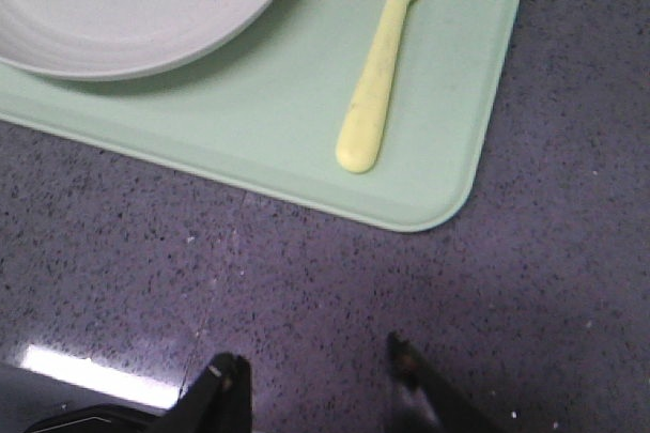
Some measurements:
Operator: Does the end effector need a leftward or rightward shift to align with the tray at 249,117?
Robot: Left.
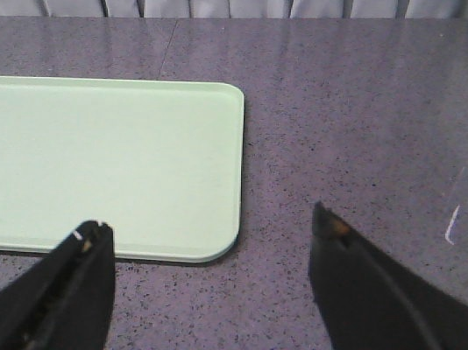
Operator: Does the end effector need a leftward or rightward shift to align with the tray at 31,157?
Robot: Left.
